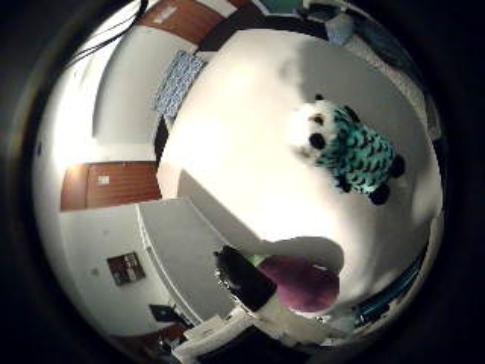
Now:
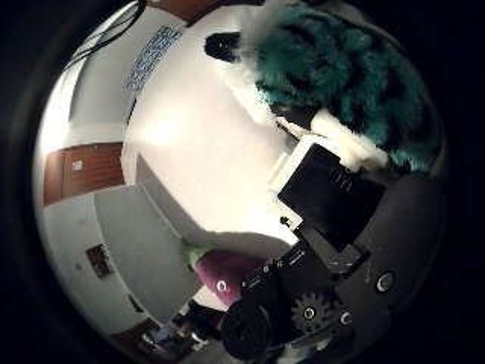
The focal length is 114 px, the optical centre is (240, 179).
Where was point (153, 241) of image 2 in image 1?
[204, 250]
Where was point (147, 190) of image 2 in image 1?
[193, 202]
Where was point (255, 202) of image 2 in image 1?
[308, 204]
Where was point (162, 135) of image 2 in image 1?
[210, 153]
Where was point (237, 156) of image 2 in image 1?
[290, 167]
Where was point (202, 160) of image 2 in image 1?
[256, 172]
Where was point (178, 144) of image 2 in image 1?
[229, 160]
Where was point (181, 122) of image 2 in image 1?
[230, 140]
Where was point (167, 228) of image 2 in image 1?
[216, 237]
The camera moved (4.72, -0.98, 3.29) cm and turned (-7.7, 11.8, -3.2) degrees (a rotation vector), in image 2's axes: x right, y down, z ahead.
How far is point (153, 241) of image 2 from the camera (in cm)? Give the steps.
In image 1: (204, 250)
Lens distortion: too large to triangulate
Depth ~ 17.3 cm
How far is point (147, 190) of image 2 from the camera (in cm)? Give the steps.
In image 1: (193, 202)
Lens distortion: too large to triangulate
Depth ~ 27.2 cm
